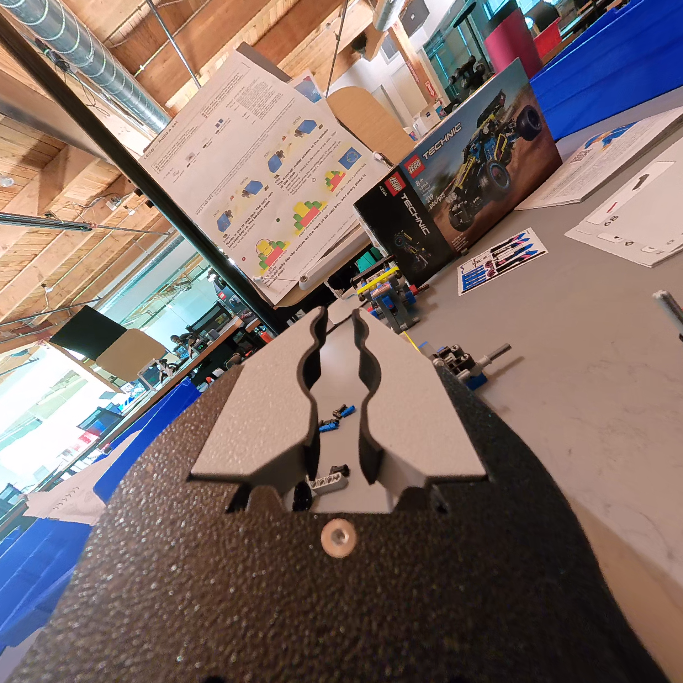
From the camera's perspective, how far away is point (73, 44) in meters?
1.802

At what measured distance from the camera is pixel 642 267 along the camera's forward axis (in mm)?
180

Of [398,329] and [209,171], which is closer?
[398,329]

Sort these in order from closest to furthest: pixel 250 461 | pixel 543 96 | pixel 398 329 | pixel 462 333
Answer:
pixel 250 461
pixel 462 333
pixel 398 329
pixel 543 96

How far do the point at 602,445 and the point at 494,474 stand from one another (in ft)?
0.333

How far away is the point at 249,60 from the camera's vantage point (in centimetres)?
53.0

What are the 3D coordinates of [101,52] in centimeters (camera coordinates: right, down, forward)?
(-167.8, -202.5, 200.7)

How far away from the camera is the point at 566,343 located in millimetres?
176

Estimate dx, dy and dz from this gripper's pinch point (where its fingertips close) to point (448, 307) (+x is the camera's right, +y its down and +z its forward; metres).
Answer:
(0.114, -0.022, 0.155)

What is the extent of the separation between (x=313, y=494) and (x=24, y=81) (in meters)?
3.441

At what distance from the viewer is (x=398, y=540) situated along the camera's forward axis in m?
0.050

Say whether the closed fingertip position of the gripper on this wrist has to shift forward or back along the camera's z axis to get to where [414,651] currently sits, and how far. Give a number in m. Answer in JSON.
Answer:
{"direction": "back", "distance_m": 0.114}

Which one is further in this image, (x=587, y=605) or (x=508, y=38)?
(x=508, y=38)

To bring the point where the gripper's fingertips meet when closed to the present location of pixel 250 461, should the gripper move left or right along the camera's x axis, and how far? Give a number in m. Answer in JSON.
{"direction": "left", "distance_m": 0.021}

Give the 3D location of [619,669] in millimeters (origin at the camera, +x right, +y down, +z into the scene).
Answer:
(37, 43, 38)

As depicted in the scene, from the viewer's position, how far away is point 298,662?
0.038 m

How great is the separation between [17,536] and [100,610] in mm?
703

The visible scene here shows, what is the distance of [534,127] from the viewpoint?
1.184 ft

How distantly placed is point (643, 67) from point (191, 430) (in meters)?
0.595

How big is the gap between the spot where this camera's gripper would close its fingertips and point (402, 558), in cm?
11.7

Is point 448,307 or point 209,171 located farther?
point 209,171

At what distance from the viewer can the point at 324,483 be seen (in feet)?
0.705

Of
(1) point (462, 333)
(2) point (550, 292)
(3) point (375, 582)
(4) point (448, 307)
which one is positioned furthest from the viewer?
(4) point (448, 307)

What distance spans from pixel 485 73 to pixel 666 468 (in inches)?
107.32

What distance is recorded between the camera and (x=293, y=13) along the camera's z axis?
13.989 feet

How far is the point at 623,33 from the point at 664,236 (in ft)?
1.134

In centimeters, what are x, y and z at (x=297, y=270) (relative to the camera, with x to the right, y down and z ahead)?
(-7.2, -11.5, 46.3)
